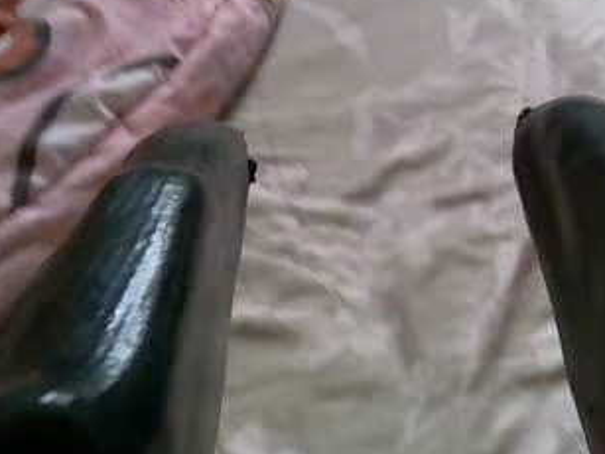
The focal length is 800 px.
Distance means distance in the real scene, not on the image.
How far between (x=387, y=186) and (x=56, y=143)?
0.199m

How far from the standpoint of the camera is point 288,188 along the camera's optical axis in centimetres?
49.7

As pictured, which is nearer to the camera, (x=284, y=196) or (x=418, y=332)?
(x=418, y=332)

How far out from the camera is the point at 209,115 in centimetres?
51.9

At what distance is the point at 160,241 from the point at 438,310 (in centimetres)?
38.3

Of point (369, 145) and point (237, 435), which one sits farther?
point (369, 145)

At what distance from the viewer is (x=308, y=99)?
54.4 cm

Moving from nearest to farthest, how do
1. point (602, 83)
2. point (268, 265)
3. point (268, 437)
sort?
1. point (268, 437)
2. point (268, 265)
3. point (602, 83)

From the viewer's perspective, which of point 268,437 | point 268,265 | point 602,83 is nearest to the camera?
point 268,437

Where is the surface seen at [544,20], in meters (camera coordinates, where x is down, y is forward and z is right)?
(-0.158, 0.578, 0.186)

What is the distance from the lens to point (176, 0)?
1.891 ft

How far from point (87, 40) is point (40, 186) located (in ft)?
0.447

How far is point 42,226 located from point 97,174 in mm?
41

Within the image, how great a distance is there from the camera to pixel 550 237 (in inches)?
3.43

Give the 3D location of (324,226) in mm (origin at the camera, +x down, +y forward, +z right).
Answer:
(-2, 479, 14)

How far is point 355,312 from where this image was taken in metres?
0.442

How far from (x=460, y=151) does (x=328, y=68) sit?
0.121 metres

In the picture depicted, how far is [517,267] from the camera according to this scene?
0.450 metres

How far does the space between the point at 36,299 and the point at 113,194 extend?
12 millimetres

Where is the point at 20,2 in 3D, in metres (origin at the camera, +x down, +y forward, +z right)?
(-0.166, 0.585, -0.207)

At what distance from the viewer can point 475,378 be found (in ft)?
1.352

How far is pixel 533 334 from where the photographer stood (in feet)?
1.392

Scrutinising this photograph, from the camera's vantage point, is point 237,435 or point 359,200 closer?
point 237,435
